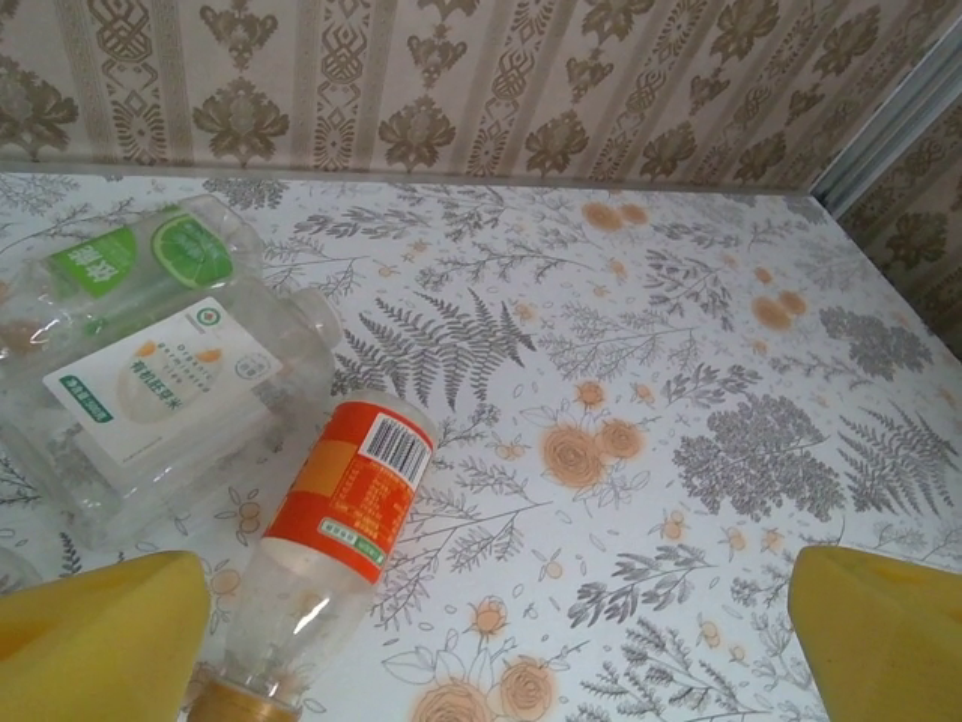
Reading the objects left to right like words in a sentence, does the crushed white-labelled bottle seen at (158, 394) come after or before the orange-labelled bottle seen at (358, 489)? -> before
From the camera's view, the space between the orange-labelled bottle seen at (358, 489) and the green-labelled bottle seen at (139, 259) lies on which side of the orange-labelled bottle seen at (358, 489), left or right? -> left
